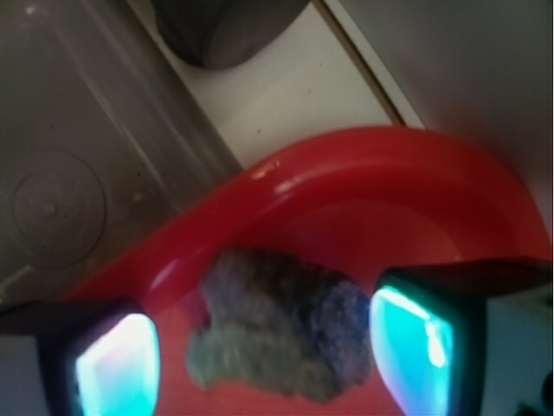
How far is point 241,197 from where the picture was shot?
0.08 metres

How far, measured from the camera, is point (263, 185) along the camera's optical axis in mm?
78

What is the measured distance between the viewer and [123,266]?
76 millimetres

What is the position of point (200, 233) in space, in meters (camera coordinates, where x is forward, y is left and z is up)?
(0.077, 0.017, -0.006)

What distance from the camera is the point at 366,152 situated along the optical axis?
0.08 metres

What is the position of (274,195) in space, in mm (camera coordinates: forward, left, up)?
(79, -3, 5)

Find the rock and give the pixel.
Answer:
(282,322)

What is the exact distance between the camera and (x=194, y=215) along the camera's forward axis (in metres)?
0.08

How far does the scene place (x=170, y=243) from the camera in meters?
0.08

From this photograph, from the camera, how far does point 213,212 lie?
7.7 cm

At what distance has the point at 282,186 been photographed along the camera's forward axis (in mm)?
79
